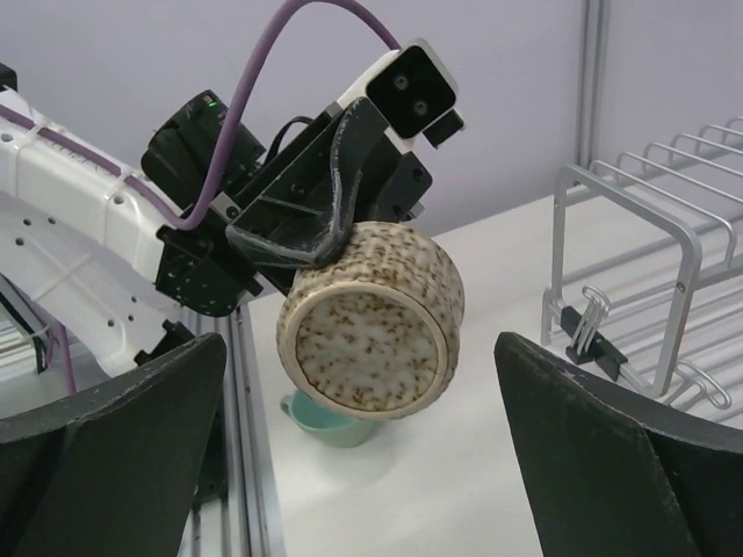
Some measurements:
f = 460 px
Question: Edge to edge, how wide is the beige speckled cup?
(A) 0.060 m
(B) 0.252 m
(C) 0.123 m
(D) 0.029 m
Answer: (A) 0.060 m

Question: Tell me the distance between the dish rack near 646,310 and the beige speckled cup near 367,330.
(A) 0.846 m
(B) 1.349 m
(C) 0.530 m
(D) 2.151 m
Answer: (C) 0.530 m

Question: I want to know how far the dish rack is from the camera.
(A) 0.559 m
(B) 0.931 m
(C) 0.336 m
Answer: (A) 0.559 m

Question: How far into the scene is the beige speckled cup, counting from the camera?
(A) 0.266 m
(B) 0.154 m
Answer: (B) 0.154 m

